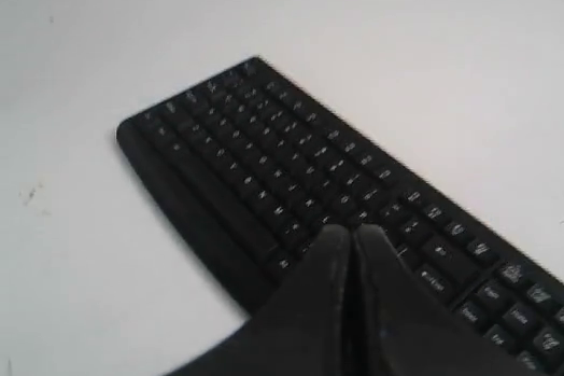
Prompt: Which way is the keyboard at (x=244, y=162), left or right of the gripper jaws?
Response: left

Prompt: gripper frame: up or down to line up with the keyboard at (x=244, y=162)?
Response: down

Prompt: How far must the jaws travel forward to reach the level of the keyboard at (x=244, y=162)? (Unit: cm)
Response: 26

